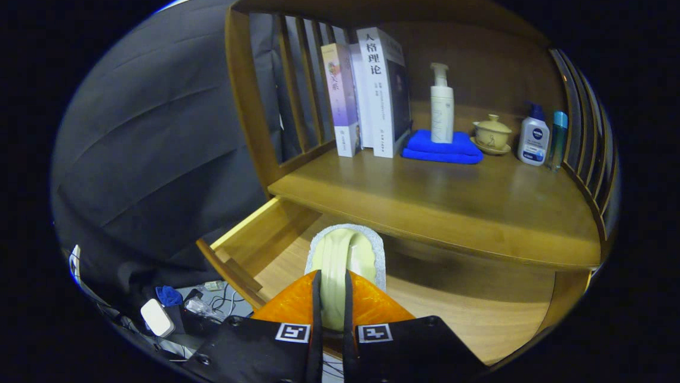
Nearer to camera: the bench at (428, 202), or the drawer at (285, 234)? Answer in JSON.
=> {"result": "bench"}
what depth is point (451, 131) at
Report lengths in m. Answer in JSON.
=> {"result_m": 0.307}
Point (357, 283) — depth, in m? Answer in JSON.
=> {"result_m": 0.107}
